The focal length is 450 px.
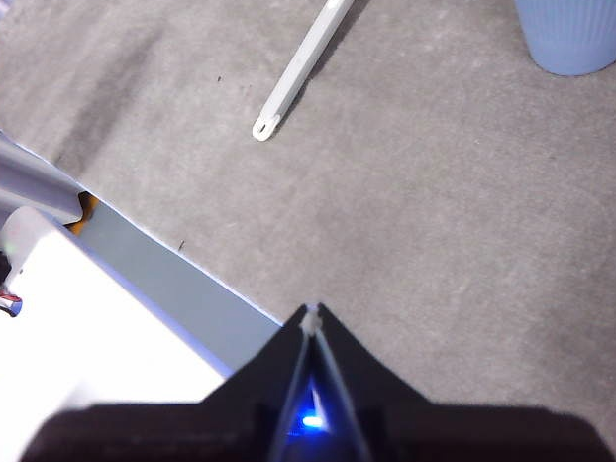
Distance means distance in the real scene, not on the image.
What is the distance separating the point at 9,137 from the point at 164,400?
42.4 centimetres

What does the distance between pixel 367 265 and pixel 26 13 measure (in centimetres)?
66.2

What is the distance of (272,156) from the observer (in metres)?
0.358

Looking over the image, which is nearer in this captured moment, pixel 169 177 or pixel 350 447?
pixel 350 447

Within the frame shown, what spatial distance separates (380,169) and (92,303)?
0.920ft

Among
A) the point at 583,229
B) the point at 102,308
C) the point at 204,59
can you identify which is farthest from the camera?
the point at 204,59

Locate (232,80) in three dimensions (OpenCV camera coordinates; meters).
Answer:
(-0.069, -0.136, 0.406)

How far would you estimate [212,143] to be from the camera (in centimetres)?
39.4

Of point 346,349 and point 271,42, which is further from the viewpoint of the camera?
point 271,42

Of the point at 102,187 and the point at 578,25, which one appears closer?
the point at 578,25

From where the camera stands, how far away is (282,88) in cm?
35.7

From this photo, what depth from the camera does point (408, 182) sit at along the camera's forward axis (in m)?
0.298

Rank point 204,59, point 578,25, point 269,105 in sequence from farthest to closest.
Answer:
point 204,59 → point 269,105 → point 578,25

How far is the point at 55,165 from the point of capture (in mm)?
497

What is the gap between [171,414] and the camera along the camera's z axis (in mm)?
56

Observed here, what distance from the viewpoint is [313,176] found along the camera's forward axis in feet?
1.097

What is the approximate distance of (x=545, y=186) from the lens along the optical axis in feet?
0.847

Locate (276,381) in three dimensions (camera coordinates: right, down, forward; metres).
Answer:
(-0.006, 0.029, 0.087)

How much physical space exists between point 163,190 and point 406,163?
0.222 meters

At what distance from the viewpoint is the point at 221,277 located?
13.69 inches

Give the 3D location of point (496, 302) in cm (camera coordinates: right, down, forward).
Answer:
(10.6, 4.1, 25.2)

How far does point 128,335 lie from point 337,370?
32.5 centimetres

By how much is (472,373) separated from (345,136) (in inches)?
7.20
